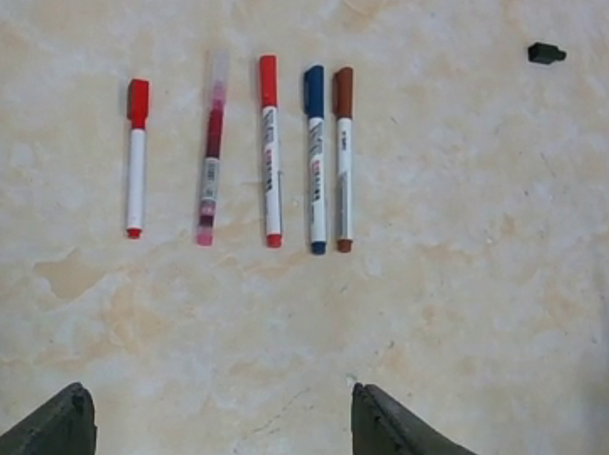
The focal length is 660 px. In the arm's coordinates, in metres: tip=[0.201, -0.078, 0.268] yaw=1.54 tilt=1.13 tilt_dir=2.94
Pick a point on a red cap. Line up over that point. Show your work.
Red cap: pixel (267, 64)
Going straight down, the gripper lands at: (87, 446)
Gap right in the image ≈ 0.112 m
Gap up in the image ≈ 0.265 m
Image right, in the arm's axes = (cos(yaw), sin(yaw)) = (cos(1.54), sin(1.54)) = (0.031, 1.000)
Image up, in the arm's axes = (-sin(yaw), cos(yaw)) = (-1.000, 0.031)
Move = gap right × image right + gap up × image up = 0.112 × (0.031, 1.000) + 0.265 × (-1.000, 0.031) = (-0.262, 0.120) m
Goal = tip + move = (0.201, -0.078) + (-0.262, 0.120) = (-0.061, 0.042) m
Distance to move = √((-0.262)² + 0.120²) = 0.288 m
Lined up before the move (within 0.02 m)? 0.288 ≥ 0.02, so no
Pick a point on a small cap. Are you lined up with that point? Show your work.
Small cap: pixel (344, 80)
Going straight down, the gripper lands at: (87, 446)
Gap right in the image ≈ 0.174 m
Gap up in the image ≈ 0.266 m
Image right, in the arm's axes = (cos(yaw), sin(yaw)) = (cos(1.54), sin(1.54)) = (0.031, 1.000)
Image up, in the arm's axes = (-sin(yaw), cos(yaw)) = (-1.000, 0.031)
Move = gap right × image right + gap up × image up = 0.174 × (0.031, 1.000) + 0.266 × (-1.000, 0.031) = (-0.261, 0.182) m
Goal = tip + move = (0.201, -0.078) + (-0.261, 0.182) = (-0.060, 0.104) m
Distance to move = √((-0.261)² + 0.182²) = 0.318 m
Lined up (within 0.02 m)? 0.318 ≥ 0.02, so no
